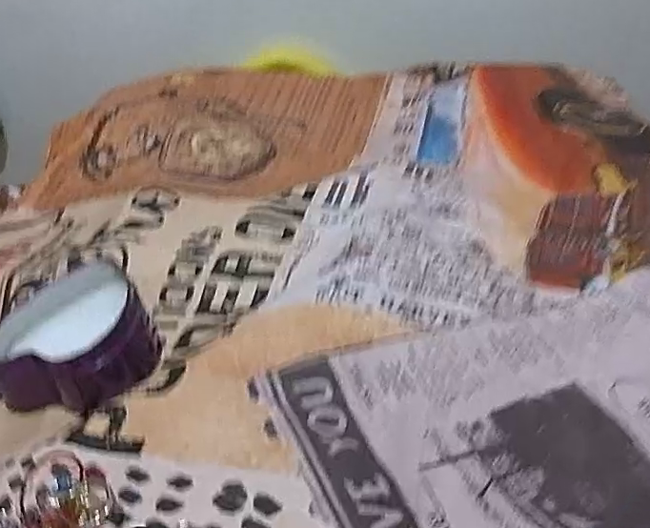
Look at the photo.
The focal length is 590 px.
### What distance separates the surface at x=268, y=94 from the camera? Tell me briefly.
I'd say 0.78 m.

### Ranking the surface at x=56, y=509 and the surface at x=351, y=10 by distance from the camera, which comes out farther? Tell me briefly.
The surface at x=351, y=10 sits farther back.

### depth of the surface at x=33, y=106
Tell me briefly.
Roughly 1.56 m from the viewpoint.

